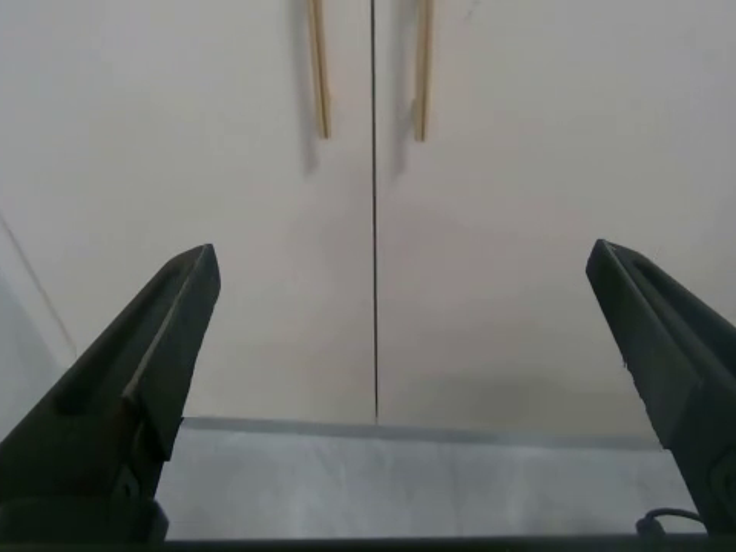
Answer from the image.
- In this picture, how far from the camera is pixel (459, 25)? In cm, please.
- Roughly 37.7 centimeters.
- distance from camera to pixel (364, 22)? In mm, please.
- That's 380 millimeters.
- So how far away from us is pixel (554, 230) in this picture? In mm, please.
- Depth: 501 millimeters.
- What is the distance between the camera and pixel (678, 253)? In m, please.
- Roughly 0.510 meters from the viewpoint.
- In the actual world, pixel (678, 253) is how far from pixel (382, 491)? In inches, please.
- Around 22.7 inches, point to point.
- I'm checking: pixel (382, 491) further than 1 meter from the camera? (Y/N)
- N
